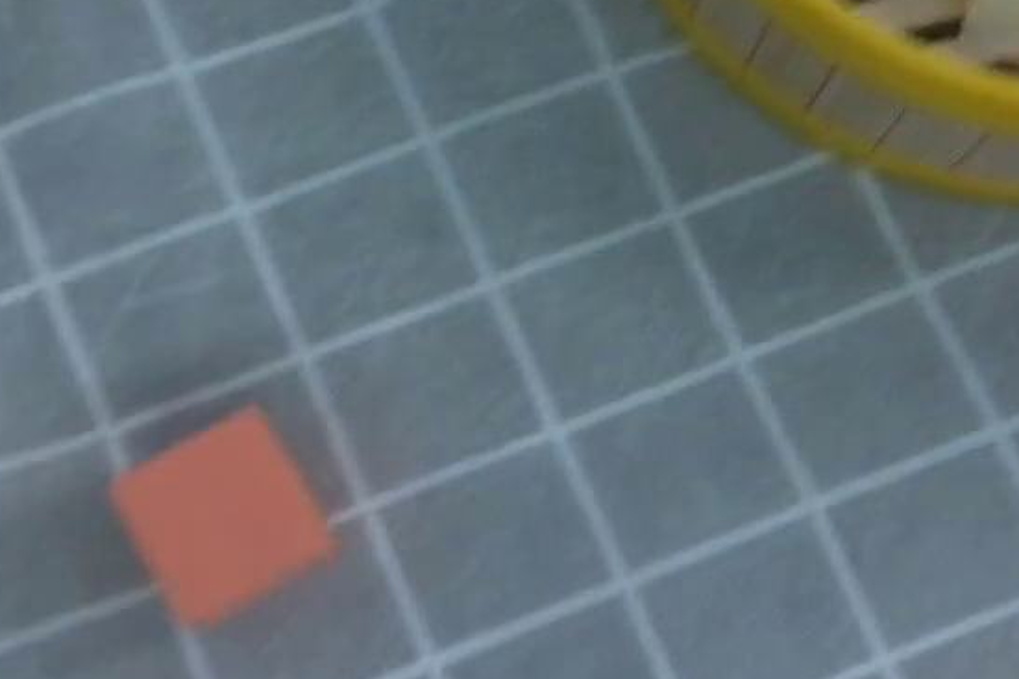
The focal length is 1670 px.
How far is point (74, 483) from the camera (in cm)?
38.3
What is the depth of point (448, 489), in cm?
38.8
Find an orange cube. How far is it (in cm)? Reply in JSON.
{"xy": [217, 509], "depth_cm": 35.1}
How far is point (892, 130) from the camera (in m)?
0.376
